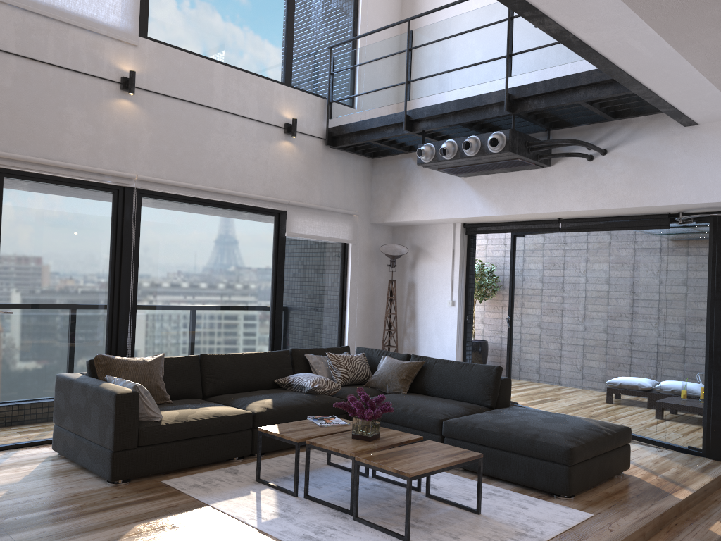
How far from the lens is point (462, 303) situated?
271 inches

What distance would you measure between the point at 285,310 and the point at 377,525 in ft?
11.2

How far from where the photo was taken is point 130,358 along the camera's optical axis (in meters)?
4.58

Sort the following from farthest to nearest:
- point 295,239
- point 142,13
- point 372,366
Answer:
point 295,239, point 372,366, point 142,13

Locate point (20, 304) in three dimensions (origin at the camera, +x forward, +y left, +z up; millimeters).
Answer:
(4643, 2526, -183)

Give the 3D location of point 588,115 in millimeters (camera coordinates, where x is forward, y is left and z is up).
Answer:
(5408, -1973, 1422)

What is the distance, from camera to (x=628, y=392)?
590 cm

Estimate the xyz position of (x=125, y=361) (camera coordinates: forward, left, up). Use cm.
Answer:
(452, 170, -59)

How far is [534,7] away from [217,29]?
3683 millimetres

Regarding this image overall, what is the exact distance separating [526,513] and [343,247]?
3.95 metres

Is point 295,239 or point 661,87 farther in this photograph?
point 295,239

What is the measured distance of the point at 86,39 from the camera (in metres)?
4.87

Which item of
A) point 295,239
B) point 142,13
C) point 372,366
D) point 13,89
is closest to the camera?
point 13,89

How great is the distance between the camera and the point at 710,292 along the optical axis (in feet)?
17.1

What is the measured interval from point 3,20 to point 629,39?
4171 millimetres

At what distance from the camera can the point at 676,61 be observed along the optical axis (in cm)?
360

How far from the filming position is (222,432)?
14.5ft

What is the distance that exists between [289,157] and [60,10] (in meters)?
2.38

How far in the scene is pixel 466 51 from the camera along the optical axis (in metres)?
5.48

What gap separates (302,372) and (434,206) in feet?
7.34

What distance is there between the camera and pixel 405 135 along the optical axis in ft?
20.5

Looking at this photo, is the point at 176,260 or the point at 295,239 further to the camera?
the point at 295,239

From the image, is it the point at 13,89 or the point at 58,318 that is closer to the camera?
the point at 13,89
